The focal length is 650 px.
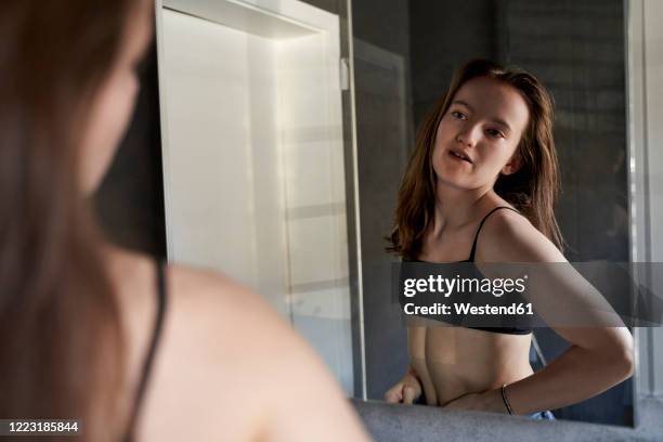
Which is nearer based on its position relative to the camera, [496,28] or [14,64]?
[14,64]

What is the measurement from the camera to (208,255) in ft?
7.45

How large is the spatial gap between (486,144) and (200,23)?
3.43ft

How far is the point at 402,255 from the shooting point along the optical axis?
1.96m

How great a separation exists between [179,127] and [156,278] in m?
1.81

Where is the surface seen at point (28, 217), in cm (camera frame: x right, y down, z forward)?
(-17, 0, 38)

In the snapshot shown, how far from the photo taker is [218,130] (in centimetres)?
223

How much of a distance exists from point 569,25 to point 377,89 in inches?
21.7

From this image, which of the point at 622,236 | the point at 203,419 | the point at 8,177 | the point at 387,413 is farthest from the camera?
the point at 387,413

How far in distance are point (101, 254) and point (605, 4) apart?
5.23ft

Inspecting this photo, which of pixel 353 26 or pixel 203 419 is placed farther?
pixel 353 26

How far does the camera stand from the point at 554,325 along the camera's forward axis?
1.77 m

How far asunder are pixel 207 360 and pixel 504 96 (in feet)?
4.92

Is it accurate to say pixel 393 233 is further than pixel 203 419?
Yes

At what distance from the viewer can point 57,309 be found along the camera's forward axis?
388 mm

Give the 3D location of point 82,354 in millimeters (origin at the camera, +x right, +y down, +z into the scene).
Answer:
(-154, 83, 404)

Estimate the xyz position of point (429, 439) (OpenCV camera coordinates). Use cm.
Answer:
(31, 68, 204)

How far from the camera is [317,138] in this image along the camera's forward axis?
2062 mm

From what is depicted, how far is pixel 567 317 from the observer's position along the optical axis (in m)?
1.75

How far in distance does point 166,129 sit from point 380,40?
0.73 meters

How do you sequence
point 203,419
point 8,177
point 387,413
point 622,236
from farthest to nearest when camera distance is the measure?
point 387,413
point 622,236
point 203,419
point 8,177

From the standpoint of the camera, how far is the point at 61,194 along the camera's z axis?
1.24ft

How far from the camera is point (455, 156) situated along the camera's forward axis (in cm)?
185
